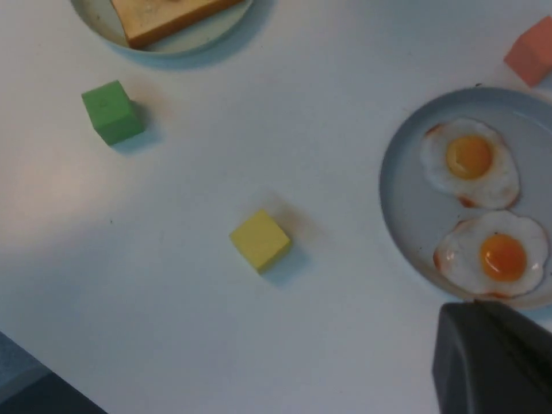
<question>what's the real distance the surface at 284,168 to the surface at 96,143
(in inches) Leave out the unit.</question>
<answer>6.7</answer>
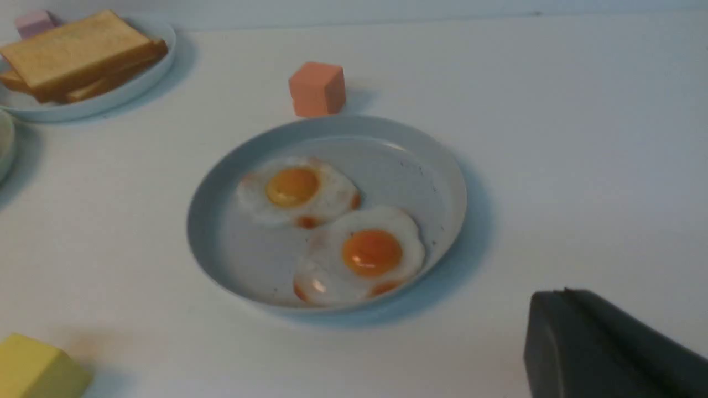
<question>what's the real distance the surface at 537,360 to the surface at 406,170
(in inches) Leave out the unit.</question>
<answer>11.3</answer>
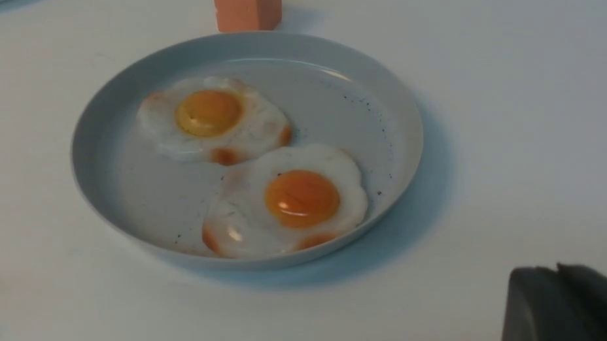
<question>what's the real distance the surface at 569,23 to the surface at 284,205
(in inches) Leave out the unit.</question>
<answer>10.7</answer>
